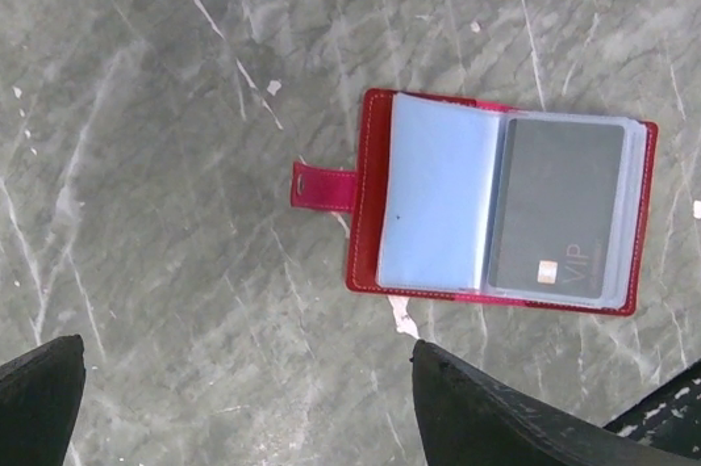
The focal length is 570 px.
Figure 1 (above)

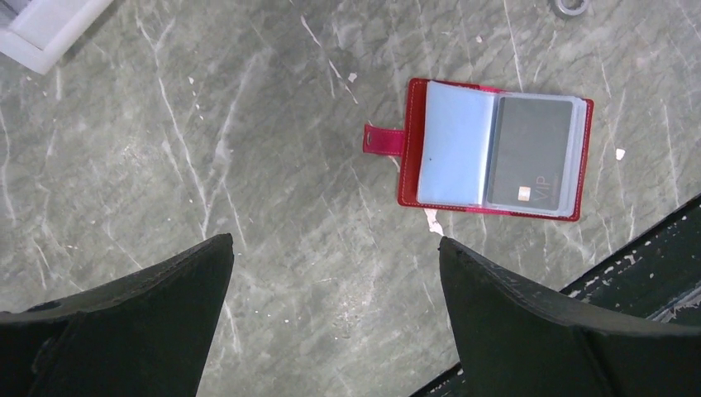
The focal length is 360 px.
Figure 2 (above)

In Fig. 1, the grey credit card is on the right.
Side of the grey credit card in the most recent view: right.
